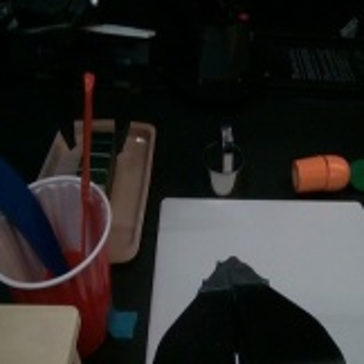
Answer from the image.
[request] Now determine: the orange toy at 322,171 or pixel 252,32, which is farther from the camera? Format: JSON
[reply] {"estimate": "pixel 252,32"}
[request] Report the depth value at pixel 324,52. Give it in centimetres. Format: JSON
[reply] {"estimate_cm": 67.4}
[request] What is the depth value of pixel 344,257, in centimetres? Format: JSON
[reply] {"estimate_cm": 38.0}
